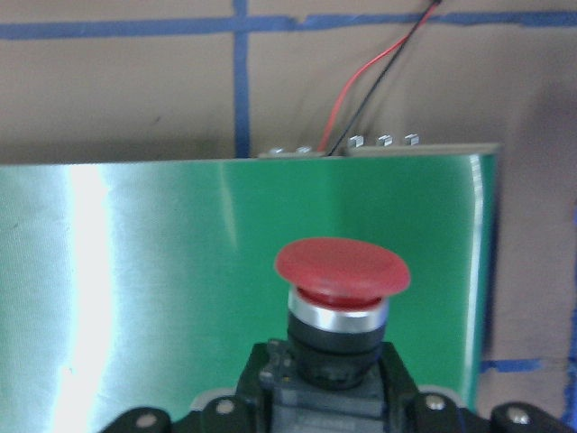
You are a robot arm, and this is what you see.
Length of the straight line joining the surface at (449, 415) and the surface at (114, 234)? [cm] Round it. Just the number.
19

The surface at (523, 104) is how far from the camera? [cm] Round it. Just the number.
29

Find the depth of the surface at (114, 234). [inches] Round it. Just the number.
9

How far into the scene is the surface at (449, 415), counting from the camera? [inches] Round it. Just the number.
4

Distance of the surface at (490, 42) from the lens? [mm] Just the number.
285

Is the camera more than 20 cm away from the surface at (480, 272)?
Yes.

